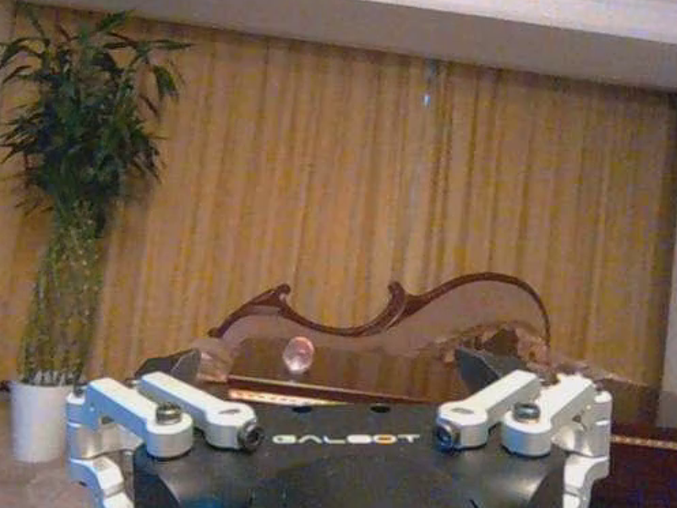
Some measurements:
- Please estimate how far the spot at pixel column 96, row 203 lies from the spot at pixel column 654, row 410.
Options: 7.5 ft | 1.6 ft | 3.4 ft | 0.7 ft
- 7.5 ft
- How far is the spot at pixel column 598, row 209 from the spot at pixel column 416, row 68?
Options: 4.7 ft | 19.2 ft | 38.7 ft | 9.5 ft
- 4.7 ft
- Distance of the spot at pixel column 55, row 337 relative to the spot at pixel column 158, row 4?
Options: 3.6 ft | 16.3 ft | 5.9 ft | 9.8 ft
- 5.9 ft
- Is the spot at pixel column 96, row 203 more than 3.9 ft from where the picture was taken?
Options: No | Yes
- Yes
- I'm trying to figure out if the spot at pixel column 416, row 68 or the spot at pixel column 55, row 337 is closer to the camera. Which?
Options: the spot at pixel column 416, row 68 | the spot at pixel column 55, row 337
- the spot at pixel column 55, row 337
